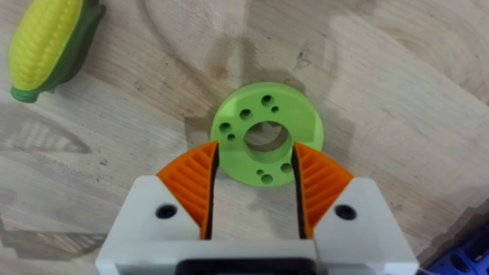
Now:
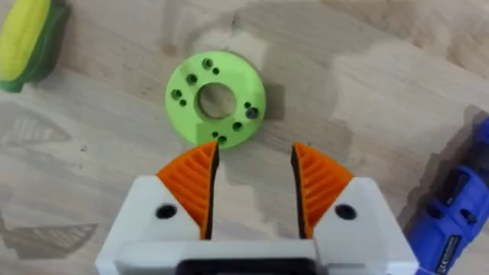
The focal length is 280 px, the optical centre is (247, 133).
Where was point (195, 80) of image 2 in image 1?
[248, 115]
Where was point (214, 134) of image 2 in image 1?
[258, 172]
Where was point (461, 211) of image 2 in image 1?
[487, 269]
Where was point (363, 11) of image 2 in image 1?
[448, 62]
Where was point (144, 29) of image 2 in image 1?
[194, 45]
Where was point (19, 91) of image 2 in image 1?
[34, 100]
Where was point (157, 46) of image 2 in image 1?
[206, 66]
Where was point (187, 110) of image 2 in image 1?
[234, 144]
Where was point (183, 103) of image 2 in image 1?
[231, 137]
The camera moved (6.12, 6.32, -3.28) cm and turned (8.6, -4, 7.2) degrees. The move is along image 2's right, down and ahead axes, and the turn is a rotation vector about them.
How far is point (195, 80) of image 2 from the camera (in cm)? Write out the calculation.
Match in image 1: (248, 115)
Lens distortion: small
Without the rotation = (248, 115) rotated by (-8.6, 4, -7.2) degrees = (268, 156)
Parallax in y = 156 − 80 = 76 px
Pixels from centre = 156 − 133 = 23 px
Depth = (focal length × move down − pixels from centre × move ahead) / parallax = (280 × 6.32 − 23 × (-3.28)) / 76 = (1769.6 − (-75.44)) / 76 = 1845.04 / 76 = 24.3 cm
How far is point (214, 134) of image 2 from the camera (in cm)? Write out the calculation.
Match in image 1: (258, 172)
Lens distortion: small
Without the rotation = (258, 172) rotated by (-8.6, 4, -7.2) degrees = (286, 213)
Parallax in y = 213 − 134 = 79 px
Pixels from centre = 213 − 133 = 80 px
Depth = (focal length × move down − pixels from centre × move ahead) / parallax = (280 × 6.32 − 80 × (-3.28)) / 79 = (1769.6 − (-262.4)) / 79 = 2032 / 79 = 25.7 cm
